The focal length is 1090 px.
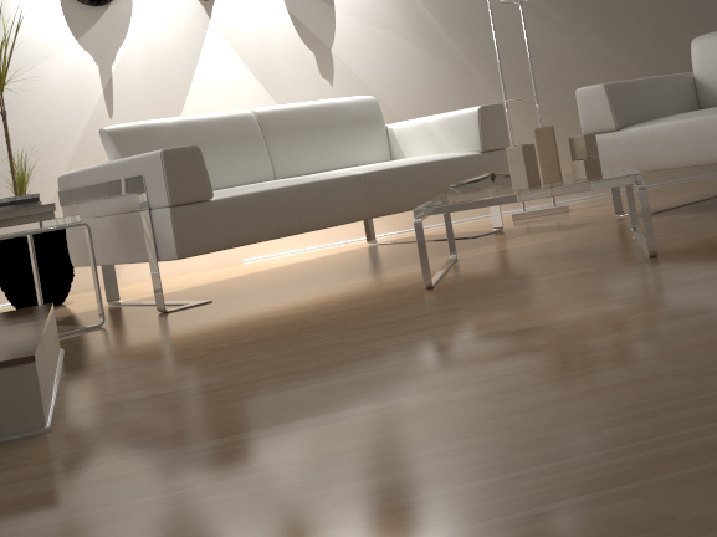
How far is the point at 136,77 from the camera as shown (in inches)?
220

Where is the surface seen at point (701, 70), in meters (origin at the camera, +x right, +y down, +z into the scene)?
(1.54, -0.89, 4.83)

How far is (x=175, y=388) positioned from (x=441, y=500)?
3.81 ft

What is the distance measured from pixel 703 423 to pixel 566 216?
3.78 m

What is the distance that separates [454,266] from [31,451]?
6.91ft

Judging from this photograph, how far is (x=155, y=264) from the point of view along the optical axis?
12.9ft

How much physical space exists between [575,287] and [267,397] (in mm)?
1073

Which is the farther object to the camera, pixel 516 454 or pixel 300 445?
pixel 300 445

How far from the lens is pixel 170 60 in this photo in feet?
18.4

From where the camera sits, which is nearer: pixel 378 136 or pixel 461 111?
pixel 461 111

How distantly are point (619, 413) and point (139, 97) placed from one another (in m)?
4.41

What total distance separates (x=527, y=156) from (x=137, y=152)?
69.4 inches

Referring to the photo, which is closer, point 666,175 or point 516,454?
point 516,454

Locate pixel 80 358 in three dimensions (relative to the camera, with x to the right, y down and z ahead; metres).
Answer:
(-0.79, 0.25, 3.13)

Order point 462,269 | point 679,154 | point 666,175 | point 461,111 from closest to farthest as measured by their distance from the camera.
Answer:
1. point 462,269
2. point 679,154
3. point 461,111
4. point 666,175

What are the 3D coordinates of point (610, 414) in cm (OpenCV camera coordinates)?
(36, 21, 161)

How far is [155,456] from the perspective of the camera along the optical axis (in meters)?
1.82

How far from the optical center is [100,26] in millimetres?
5525

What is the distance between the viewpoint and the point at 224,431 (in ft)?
6.27

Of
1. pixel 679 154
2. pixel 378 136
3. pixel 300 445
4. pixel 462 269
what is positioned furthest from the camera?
pixel 378 136

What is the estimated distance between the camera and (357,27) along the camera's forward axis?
19.2ft

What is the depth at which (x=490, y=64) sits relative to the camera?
6.05m

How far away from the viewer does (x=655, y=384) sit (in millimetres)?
1734
